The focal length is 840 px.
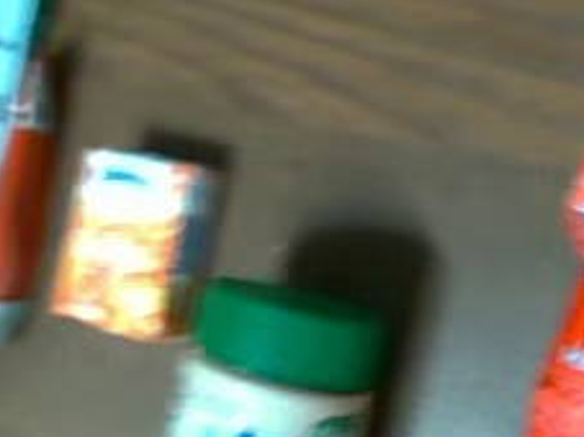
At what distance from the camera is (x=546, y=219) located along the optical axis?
29.3 centimetres

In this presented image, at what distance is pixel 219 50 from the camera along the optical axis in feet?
1.196

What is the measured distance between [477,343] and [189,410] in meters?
0.105

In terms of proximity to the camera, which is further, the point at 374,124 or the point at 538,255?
the point at 374,124

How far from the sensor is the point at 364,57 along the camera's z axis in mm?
332

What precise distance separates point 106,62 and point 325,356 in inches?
7.74

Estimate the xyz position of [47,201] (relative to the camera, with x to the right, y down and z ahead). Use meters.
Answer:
(-0.118, -0.008, 0.402)

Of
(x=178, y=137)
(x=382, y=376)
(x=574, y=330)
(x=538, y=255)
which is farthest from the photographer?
(x=178, y=137)

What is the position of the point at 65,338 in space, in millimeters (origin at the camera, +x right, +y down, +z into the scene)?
(-107, 57, 392)

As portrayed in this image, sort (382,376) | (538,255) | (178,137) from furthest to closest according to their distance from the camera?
(178,137), (382,376), (538,255)

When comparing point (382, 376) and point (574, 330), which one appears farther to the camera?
point (382, 376)

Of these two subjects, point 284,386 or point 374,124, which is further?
point 374,124

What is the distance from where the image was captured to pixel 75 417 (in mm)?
386

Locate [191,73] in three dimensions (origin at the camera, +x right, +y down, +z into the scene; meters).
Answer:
(-0.044, -0.064, 0.370)

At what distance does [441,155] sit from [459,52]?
0.039 metres

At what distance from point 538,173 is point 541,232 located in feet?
0.069

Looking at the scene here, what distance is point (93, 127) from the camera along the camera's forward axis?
39.5cm

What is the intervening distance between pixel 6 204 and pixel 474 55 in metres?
0.219

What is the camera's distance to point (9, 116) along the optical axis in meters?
0.406

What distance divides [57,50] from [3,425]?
0.187 metres

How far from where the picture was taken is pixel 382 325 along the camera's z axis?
0.296 m

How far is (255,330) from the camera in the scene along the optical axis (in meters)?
0.271

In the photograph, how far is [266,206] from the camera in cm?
34.6
